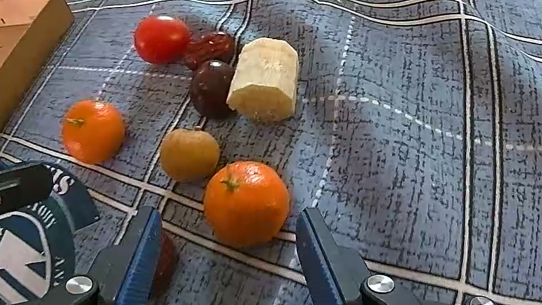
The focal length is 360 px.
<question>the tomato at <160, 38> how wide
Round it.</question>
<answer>4 cm, roughly.</answer>
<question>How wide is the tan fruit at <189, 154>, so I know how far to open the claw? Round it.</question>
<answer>The tan fruit at <189, 154>: about 3 cm.</answer>
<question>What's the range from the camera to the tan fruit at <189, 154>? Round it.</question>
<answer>Its depth is about 16 cm.</answer>
